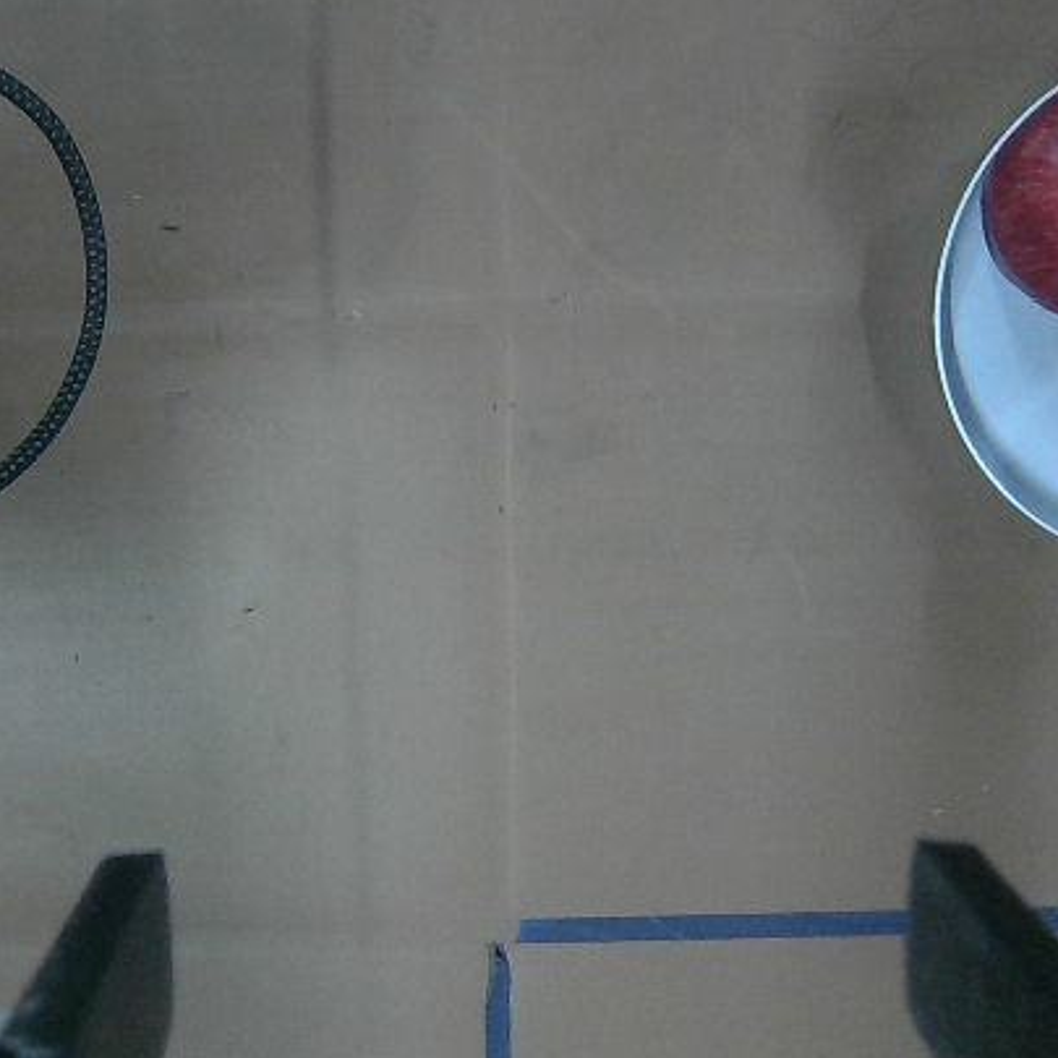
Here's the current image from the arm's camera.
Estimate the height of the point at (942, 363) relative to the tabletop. Approx. 2.1 centimetres
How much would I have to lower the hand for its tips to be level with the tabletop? Approx. 28.5 centimetres
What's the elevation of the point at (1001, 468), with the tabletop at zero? Approx. 1.5 centimetres
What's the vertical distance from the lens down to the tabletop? Approx. 43.6 centimetres
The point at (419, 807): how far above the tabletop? Approx. 0.0 centimetres
